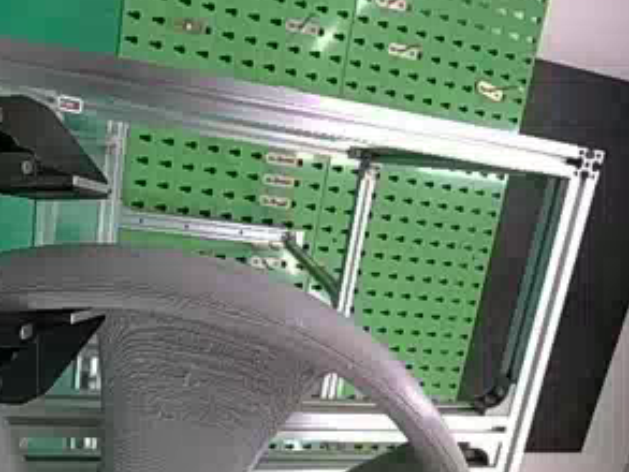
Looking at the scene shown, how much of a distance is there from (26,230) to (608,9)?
1584 mm

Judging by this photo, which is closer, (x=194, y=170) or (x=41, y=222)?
(x=41, y=222)

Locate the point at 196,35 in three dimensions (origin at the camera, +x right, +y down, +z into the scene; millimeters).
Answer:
(-262, -444, 1017)

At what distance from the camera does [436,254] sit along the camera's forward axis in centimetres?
125.3

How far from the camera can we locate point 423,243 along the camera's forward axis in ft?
4.065

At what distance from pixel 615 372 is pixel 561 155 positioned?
1672mm

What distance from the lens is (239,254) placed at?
3.644 ft

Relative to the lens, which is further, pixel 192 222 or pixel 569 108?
pixel 569 108

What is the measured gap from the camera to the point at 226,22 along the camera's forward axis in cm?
102.9

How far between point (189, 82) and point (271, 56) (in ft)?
2.983

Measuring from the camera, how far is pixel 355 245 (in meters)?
0.694

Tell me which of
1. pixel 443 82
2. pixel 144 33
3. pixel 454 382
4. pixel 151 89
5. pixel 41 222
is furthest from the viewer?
pixel 454 382

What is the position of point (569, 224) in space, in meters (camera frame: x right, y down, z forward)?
(0.171, -0.008, 0.317)

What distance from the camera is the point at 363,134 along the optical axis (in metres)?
0.256

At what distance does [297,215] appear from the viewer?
1.135m

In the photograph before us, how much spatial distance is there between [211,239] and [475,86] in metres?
0.773

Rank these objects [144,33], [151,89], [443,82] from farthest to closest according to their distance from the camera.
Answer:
[443,82] → [144,33] → [151,89]

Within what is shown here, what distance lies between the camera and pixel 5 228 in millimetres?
497

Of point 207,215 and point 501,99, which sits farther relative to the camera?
point 501,99

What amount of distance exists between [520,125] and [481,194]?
0.786 feet

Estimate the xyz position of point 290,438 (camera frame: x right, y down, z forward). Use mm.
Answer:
(-16, 137, 309)

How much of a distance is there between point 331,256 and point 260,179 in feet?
0.865

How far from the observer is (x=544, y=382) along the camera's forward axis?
1505mm
